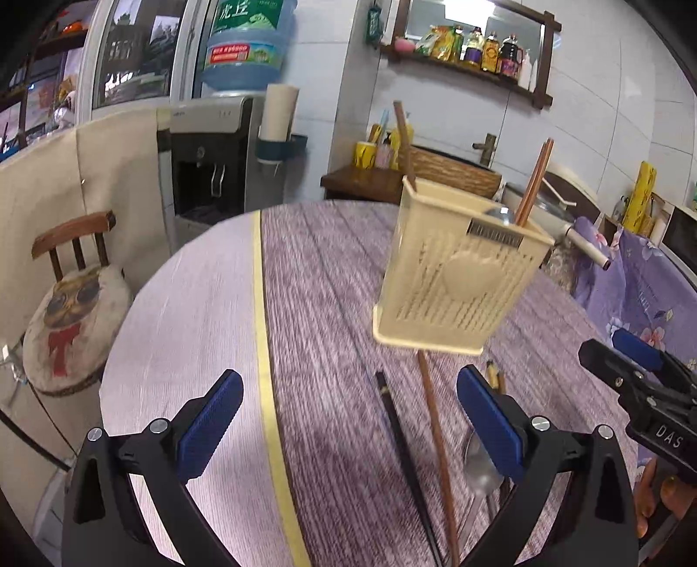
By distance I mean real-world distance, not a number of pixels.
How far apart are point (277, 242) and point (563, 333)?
1.610ft

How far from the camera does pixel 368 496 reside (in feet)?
0.49

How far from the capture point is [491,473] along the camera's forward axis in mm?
161

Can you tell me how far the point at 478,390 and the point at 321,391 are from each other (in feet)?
0.51

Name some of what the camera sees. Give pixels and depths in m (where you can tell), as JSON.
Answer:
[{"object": "black chopstick", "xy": [403, 445], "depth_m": 0.183}, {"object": "metal spoon", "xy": [499, 215]}, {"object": "cat cushion", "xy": [70, 305]}, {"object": "brown chopstick", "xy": [438, 445], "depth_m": 0.185}, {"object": "cream plastic utensil caddy", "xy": [453, 279], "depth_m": 0.216}]

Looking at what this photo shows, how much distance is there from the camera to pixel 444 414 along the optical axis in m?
0.21

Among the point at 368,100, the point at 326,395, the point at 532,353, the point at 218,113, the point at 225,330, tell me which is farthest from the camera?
the point at 368,100

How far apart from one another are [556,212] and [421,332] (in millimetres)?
735

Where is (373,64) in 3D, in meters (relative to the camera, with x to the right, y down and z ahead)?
(0.101, -0.949, 0.809)

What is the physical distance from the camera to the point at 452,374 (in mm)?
251

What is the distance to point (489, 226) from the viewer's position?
7.16 inches

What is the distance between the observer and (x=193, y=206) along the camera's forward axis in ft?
2.57

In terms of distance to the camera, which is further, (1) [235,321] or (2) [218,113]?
(2) [218,113]

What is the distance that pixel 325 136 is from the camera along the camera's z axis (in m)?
0.77

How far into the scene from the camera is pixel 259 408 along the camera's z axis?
0.19 m

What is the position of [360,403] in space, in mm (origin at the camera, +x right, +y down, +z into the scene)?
(10, 93, 211)

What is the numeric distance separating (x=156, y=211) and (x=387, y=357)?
894 millimetres

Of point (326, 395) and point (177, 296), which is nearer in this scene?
point (326, 395)
